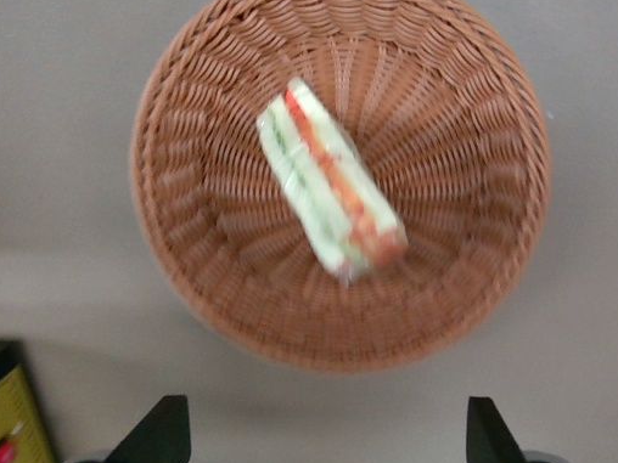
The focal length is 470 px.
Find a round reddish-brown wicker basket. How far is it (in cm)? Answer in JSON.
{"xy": [427, 88], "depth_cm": 34.7}
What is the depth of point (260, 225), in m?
0.390
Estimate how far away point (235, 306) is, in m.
0.383
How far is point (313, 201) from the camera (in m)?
0.288
